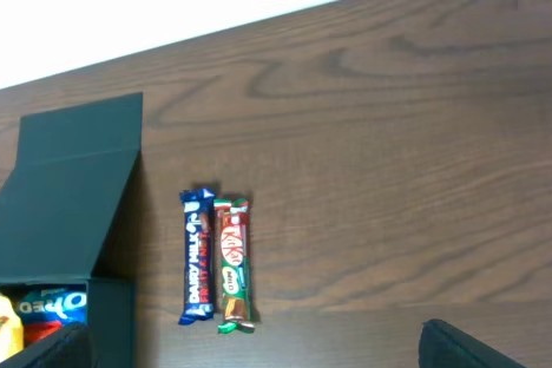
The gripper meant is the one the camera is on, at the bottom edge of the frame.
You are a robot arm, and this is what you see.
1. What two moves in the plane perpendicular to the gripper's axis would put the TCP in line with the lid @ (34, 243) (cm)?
left by 24.1 cm; down by 13.8 cm
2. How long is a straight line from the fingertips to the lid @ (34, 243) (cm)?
40.6 cm
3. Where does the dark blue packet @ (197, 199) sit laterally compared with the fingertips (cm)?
left by 6.0 cm
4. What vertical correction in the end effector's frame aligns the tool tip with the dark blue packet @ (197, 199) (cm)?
down by 9.5 cm
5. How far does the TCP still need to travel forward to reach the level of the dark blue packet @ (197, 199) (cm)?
31.9 cm
